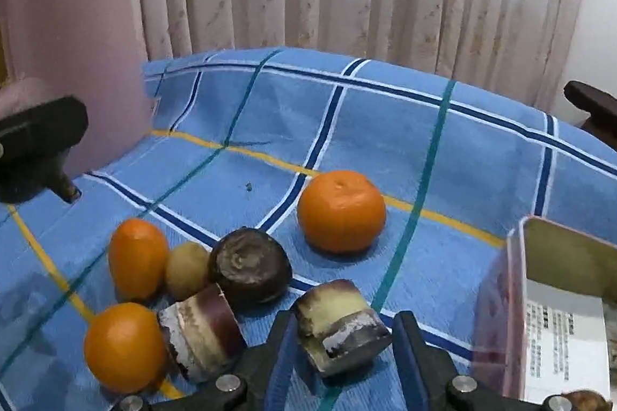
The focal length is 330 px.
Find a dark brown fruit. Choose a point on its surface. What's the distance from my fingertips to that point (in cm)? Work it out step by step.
Where the fingertips would meet: at (342, 326), depth ≈ 12.9 cm
Dark brown fruit: at (250, 264), depth ≈ 14.4 cm
Ahead = object depth - fingertip depth = 14.4 - 12.9 = 1.5 cm
Right of the fingertips ≈ -4.1 cm
Down from the fingertips ≈ -2.3 cm
Distance = √(ahead² + right² + down²) = √(1.5² + (-4.1)² + (-2.3)²) = 4.9 cm
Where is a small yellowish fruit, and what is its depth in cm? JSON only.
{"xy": [187, 270], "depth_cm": 14.1}
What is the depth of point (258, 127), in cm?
24.2
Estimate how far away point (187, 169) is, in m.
0.227
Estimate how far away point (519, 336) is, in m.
0.099
